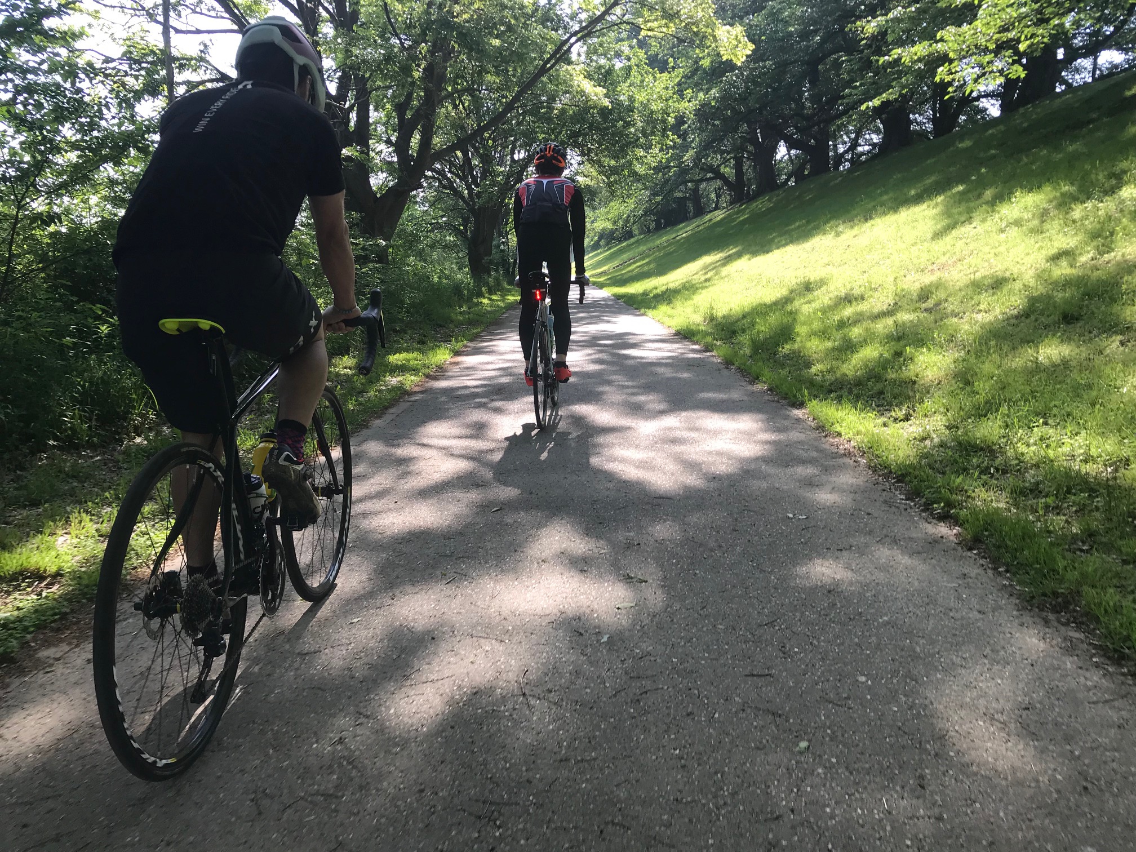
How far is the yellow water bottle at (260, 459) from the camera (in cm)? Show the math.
Edges: (268, 431), (269, 501)
Real size ≈ 23.8 cm
Apparent size = √((269 − 268)² + (501 − 431)²) = 70 px
Focal length ≈ 630 px
Distance from the camera = focal length × real size ÷ apparent size = 630 × 23.8 ÷ 70 = 214.2 cm
